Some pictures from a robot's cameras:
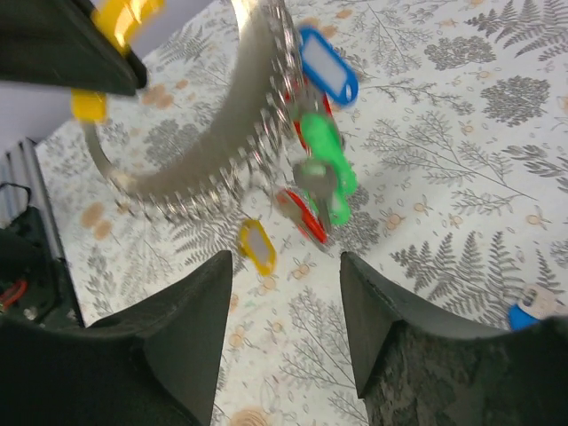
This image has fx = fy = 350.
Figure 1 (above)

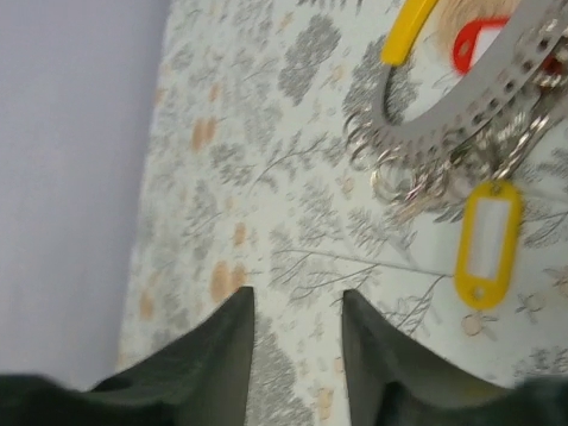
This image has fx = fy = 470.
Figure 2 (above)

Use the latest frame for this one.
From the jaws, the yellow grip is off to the right as seen in the photo.
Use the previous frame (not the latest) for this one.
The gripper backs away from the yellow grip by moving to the right.
